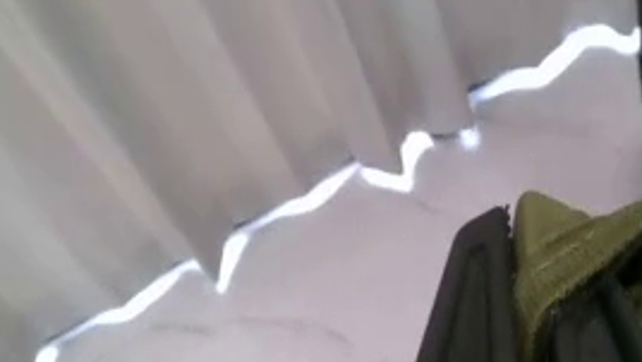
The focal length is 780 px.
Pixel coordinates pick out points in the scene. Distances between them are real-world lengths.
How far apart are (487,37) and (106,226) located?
2.696 feet

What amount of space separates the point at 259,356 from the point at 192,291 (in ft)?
0.78

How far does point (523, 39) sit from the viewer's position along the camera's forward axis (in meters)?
1.62

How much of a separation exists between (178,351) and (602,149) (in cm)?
88.6

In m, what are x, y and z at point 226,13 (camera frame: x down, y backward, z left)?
(-0.276, -1.359, 0.148)

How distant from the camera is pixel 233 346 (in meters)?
1.41

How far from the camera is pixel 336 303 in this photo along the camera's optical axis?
4.604 feet

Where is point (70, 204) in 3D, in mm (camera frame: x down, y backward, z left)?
(46, -1433, 424)

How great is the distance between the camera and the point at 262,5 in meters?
1.38

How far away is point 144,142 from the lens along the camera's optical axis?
1.40 metres

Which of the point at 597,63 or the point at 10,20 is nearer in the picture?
the point at 10,20

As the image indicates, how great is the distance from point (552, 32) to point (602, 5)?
0.13m

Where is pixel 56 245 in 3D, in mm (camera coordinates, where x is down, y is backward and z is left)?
(119, -1464, 460)

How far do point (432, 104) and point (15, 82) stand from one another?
74.0 centimetres

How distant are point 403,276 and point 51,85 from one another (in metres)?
0.65

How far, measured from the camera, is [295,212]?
5.283 feet

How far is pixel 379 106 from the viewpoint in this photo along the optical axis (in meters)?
1.50

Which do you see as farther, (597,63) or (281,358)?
(597,63)

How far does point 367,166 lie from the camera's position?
1.60 m

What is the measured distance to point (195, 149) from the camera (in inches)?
58.26
